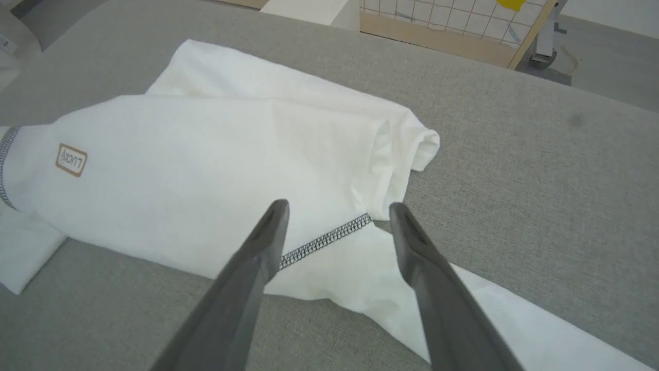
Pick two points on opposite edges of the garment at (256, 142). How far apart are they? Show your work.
Physical span ~ 18.5 cm
Opposite edges: (210, 277), (283, 66)
Apparent span = sqrt((283 - 210)**2 + (277 - 66)**2) = 223 px
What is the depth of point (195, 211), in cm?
17.9
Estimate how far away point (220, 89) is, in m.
0.22
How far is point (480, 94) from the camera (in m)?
0.23
